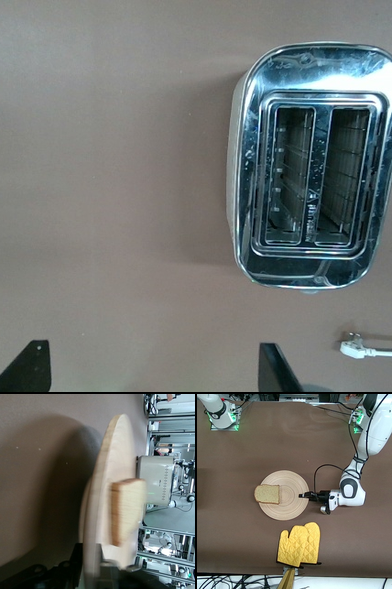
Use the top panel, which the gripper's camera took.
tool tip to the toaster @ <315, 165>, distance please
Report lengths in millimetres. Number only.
259
